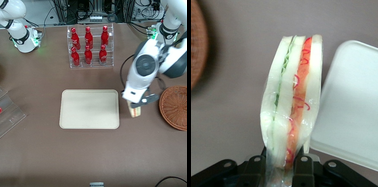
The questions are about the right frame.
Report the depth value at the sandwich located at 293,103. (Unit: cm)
15 cm
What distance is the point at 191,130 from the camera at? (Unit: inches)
18 in
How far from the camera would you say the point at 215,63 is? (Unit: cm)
40 cm
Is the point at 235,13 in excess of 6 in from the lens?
yep
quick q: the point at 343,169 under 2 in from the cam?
nope
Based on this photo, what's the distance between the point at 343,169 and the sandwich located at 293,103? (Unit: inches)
3 in
